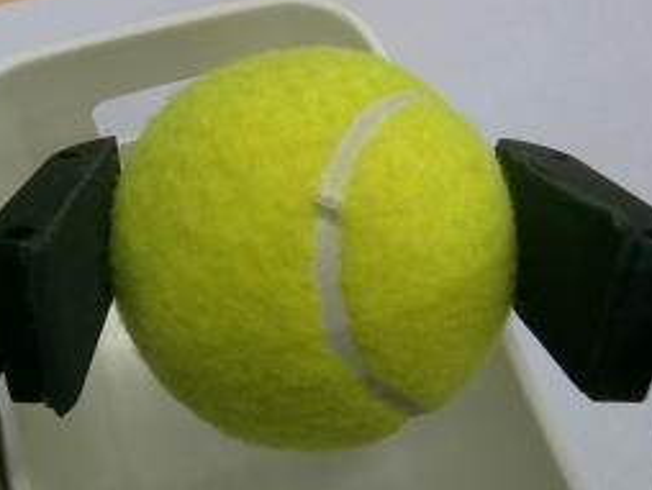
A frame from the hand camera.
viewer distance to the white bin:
7.0 inches
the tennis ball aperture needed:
2.6 inches
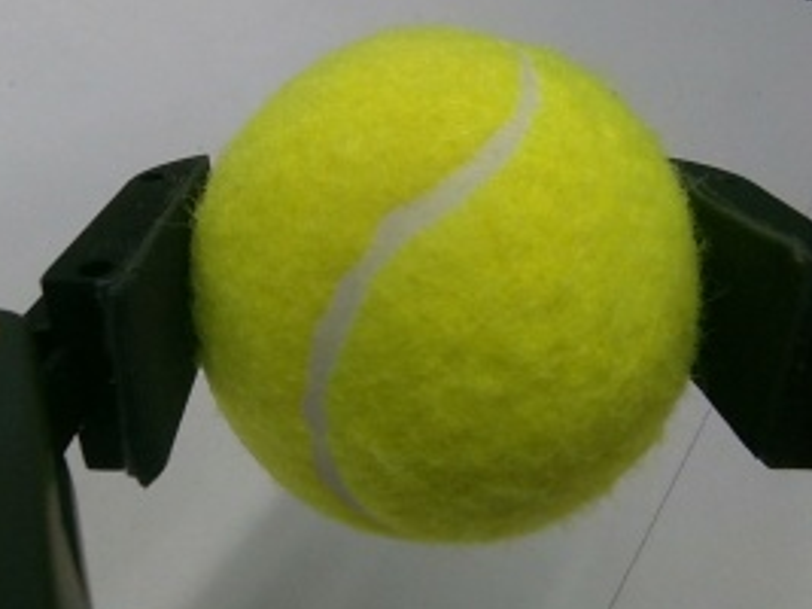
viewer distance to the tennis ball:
2.9 inches
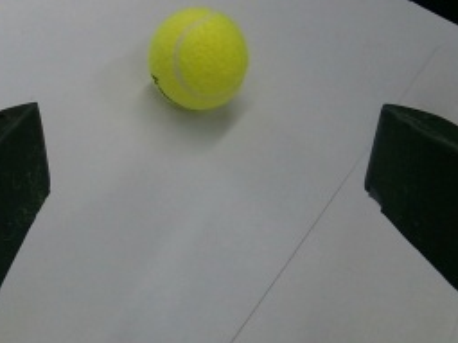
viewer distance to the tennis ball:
9.1 inches
